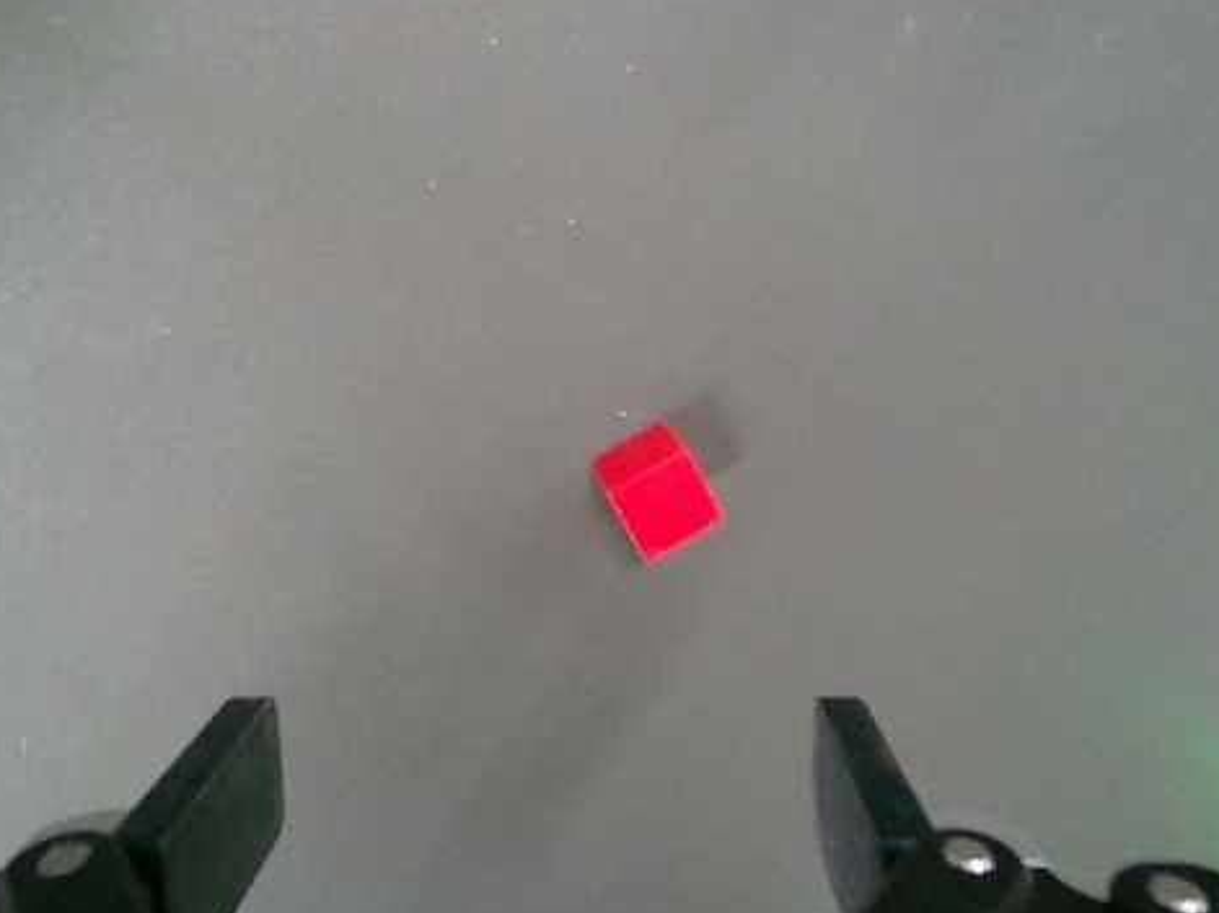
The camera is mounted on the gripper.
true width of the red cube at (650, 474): 3.7 centimetres
